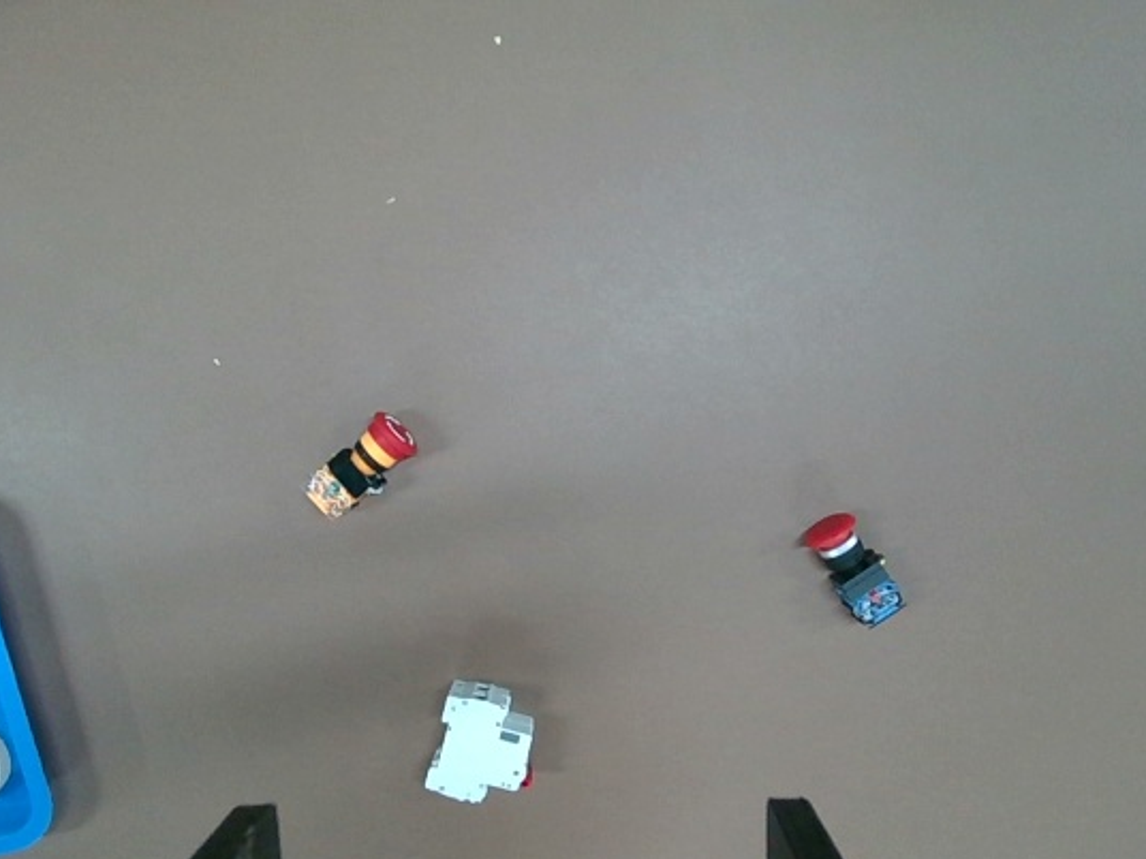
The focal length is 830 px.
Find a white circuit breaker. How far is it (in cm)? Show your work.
Pixel: (484, 748)
Opposite edges: (470, 803), (500, 689)
Span in the image = √((500 − 470)² + (803 − 689)²) = 118 px
Physical span ≈ 8.4 cm
Depth = focal length × physical span / span in the image = 830 × 8.4 / 118 = 59.1 cm
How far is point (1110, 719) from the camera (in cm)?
62.2
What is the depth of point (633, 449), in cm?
59.1
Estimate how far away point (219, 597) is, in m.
0.608
